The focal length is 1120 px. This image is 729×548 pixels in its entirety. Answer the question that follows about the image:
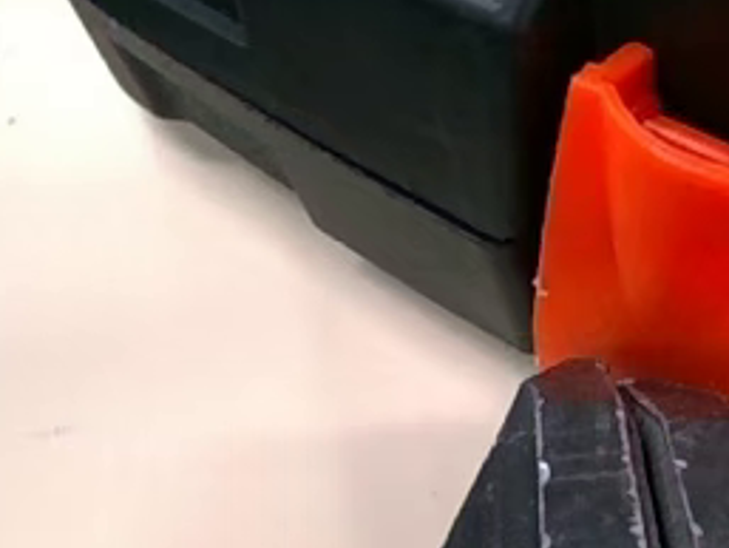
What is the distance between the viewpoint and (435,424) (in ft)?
0.453

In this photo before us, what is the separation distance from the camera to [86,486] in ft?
0.470

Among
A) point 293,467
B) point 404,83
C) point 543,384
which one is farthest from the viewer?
point 293,467

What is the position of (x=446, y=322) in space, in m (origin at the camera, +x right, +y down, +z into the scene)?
(0.011, 0.006, 0.148)

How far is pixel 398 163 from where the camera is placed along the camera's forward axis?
0.125 meters

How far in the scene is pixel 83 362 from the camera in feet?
0.515

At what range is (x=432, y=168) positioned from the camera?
0.121 meters

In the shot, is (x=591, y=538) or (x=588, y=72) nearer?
(x=591, y=538)

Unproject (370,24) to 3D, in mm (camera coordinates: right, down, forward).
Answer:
(1, -24, 112)

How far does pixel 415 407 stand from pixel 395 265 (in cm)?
2.0

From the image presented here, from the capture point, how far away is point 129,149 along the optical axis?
0.185 metres

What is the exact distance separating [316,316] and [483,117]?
53mm

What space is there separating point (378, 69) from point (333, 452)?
4.9 cm

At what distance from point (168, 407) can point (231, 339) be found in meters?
0.013

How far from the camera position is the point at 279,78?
0.132 metres

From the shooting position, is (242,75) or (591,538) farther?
(242,75)

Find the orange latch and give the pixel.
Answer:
[710, 251]

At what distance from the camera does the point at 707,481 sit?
0.238 ft
